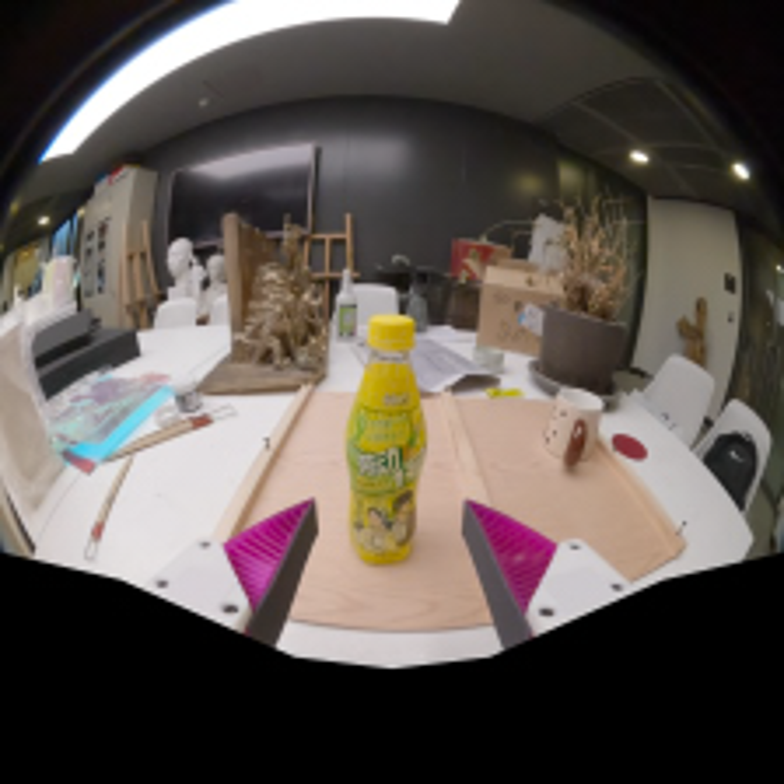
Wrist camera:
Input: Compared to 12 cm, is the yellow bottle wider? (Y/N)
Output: N.
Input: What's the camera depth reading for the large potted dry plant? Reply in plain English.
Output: Roughly 57.3 cm from the viewpoint.
